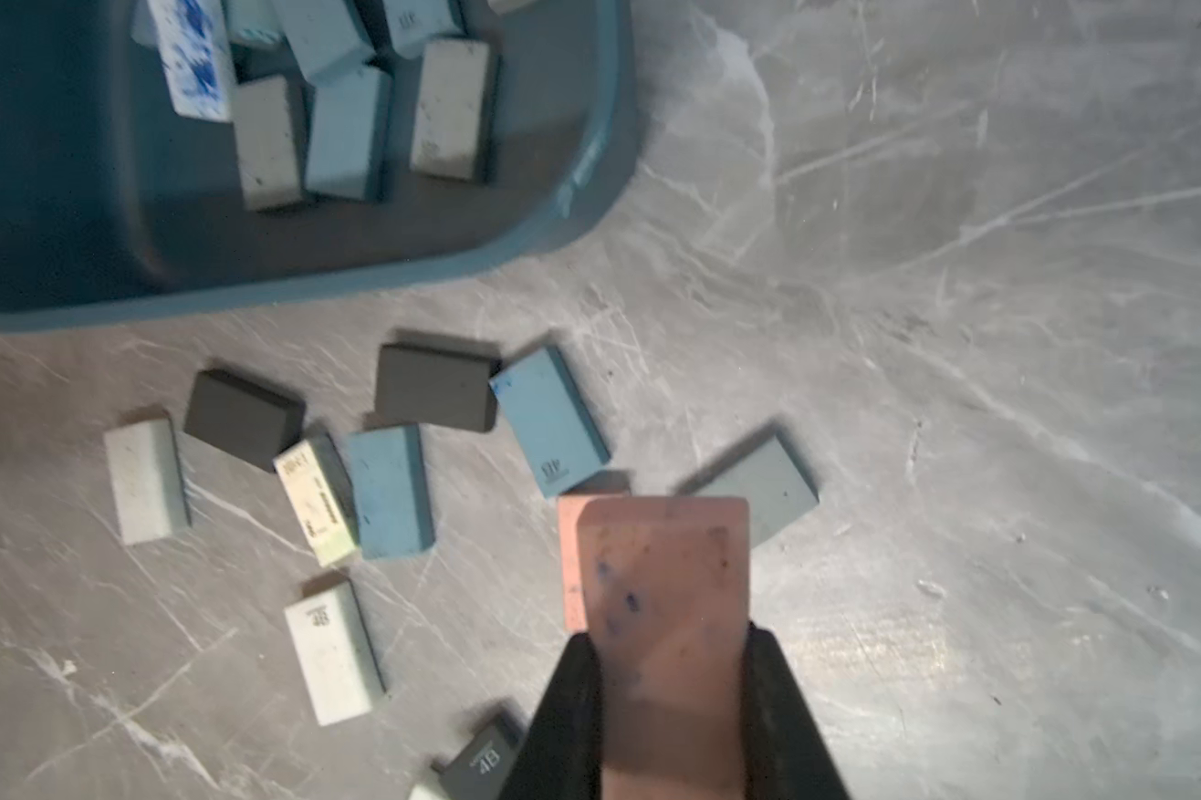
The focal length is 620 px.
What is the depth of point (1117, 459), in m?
0.187
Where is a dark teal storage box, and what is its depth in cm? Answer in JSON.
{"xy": [65, 197], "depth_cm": 23.7}
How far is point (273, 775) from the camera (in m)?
0.247
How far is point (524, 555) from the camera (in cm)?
22.6
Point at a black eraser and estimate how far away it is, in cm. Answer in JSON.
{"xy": [241, 417], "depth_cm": 23.8}
